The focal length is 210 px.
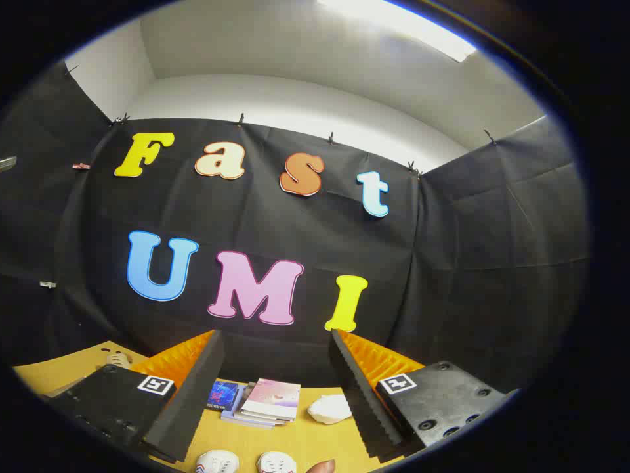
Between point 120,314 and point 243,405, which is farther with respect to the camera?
point 120,314

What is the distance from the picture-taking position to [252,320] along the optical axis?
783mm

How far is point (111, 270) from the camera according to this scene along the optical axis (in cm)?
64.7

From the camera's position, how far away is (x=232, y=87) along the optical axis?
1315mm

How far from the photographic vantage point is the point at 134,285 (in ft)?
2.184

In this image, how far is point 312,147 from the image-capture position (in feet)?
3.579

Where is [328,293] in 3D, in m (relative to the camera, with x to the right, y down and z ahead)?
(0.064, 0.280, 0.903)

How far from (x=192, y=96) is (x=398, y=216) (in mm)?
1846

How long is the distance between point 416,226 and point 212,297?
3.705 feet

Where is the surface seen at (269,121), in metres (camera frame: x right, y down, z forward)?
(-0.277, -0.910, 1.264)

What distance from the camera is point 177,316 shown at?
70.0 centimetres

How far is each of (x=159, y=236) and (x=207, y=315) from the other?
0.443 metres

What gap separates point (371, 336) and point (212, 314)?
0.736m

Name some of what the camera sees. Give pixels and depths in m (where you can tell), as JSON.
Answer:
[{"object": "table", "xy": [51, 374]}, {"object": "room wall", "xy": [281, 108], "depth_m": 1.344}, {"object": "booth wall", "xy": [479, 263]}]

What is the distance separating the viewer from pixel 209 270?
780 mm

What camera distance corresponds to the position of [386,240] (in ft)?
3.484

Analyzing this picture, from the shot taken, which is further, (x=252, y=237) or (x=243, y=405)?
(x=252, y=237)

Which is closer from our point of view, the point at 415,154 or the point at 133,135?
the point at 133,135
